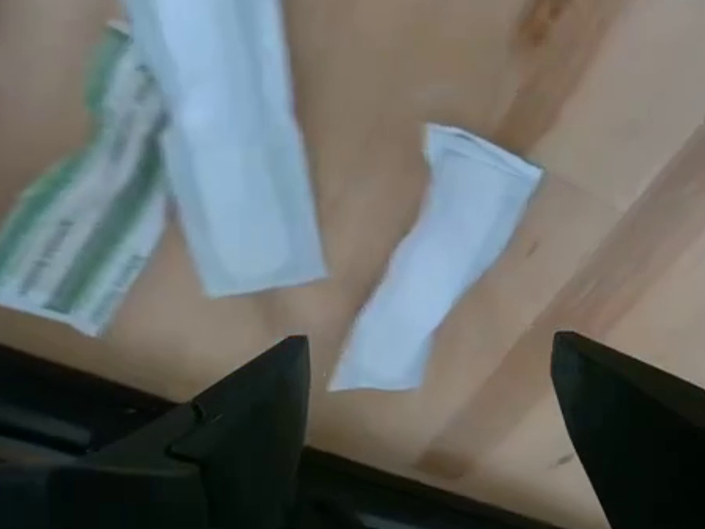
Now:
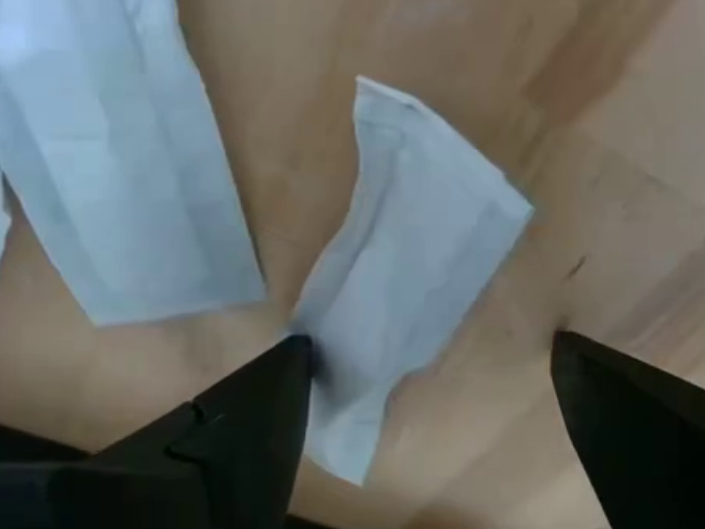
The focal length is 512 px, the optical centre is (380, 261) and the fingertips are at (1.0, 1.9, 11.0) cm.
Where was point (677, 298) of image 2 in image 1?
[601, 269]
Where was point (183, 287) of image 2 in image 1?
[273, 267]
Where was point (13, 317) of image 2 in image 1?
[149, 294]
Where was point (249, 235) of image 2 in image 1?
[317, 231]
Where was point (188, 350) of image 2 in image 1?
[268, 315]
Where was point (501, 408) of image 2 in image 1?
[489, 357]
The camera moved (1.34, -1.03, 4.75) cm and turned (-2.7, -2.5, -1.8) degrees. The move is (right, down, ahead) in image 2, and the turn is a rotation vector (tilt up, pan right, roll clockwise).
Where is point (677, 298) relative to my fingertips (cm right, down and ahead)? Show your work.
In image 1: (601, 269)
Lens distortion: small
Corrected for the turn = (601, 269) rotated by (2.7, 2.5, 1.8) degrees = (628, 252)
Disparity in x = 628 - 677 = -49 px
Pixels from centre = 628 - 380 = 248 px
Depth = (focal length * move right - pixels from centre * move ahead) / disparity = (512 * 1.34 - 248 * 4.75) / (-49) = (686.08 - 1178) / (-49) = -491.92 / (-49) = 10.0 cm
Right of the camera = (x - centre x) * depth / focal length = (677 - 380) * 10.0 / 512 = 5.8 cm
Down from the camera = (y - centre y) * depth / focal length = (298 - 261) * 10.0 / 512 = 0.7 cm
Offset = (right, down, depth) - fingertips = (5.8, 0.7, 10.0) - (1.0, 1.9, 11.0) = (4.8, -1.2, -1.0) cm
Between the fingers? maybe
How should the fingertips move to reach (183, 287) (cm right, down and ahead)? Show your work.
In image 1: (273, 267)
Lens distortion: small
Corrected for the turn = (273, 267) rotated by (2.7, 2.5, 1.8) degrees = (296, 240)
Disparity in x = 296 - 183 = 113 px
Pixels from centre = 296 - 380 = -84 px
Depth = (focal length * move right - pixels from centre * move ahead) / disparity = (512 * 1.34 - (-84) * 4.75) / 113 = (686.08 - (-399)) / 113 = 1085.08 / 113 = 9.6 cm
Right of the camera = (x - centre x) * depth / focal length = (183 - 380) * 9.6 / 512 = -3.7 cm
Down from the camera = (y - centre y) * depth / focal length = (287 - 261) * 9.6 / 512 = 0.5 cm
Offset = (right, down, depth) - fingertips = (-3.7, 0.5, 9.6) - (1.0, 1.9, 11.0) = (-4.7, -1.4, -1.4) cm
Between the fingers? no
